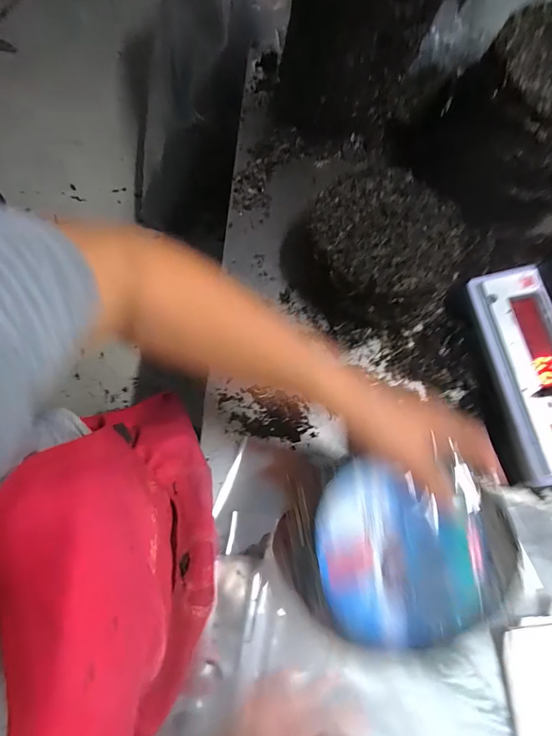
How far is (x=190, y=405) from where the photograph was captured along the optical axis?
2.271ft

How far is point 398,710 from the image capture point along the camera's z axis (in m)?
0.446

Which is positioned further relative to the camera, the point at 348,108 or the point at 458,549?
the point at 348,108

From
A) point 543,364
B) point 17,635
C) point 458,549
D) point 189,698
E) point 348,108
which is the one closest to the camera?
point 17,635

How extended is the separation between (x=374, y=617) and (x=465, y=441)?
0.568 feet

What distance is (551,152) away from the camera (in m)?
0.506

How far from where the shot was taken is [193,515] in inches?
16.87

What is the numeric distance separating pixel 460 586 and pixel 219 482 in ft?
0.888

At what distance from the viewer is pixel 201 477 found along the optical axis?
44.3 cm

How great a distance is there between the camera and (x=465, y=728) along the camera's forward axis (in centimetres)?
42.0

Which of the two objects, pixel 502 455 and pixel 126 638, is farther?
pixel 502 455

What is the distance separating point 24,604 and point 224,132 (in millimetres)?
1178

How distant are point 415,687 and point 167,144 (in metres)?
1.320

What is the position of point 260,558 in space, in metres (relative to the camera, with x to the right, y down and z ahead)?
(-0.017, 0.219, 0.438)

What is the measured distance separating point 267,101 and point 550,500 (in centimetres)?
81.8

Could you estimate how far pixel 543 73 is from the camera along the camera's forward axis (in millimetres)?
496

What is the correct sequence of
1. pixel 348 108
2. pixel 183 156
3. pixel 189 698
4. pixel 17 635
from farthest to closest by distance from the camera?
pixel 183 156 > pixel 348 108 > pixel 189 698 > pixel 17 635

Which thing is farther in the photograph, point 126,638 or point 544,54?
point 544,54

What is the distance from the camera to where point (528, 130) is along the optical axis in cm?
50.0

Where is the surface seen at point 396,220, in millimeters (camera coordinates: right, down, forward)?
(166, -203, 526)

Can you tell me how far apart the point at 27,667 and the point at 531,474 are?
0.506 metres

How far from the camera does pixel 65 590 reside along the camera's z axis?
0.617 feet

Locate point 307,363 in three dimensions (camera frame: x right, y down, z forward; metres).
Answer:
(0.026, -0.003, 0.313)
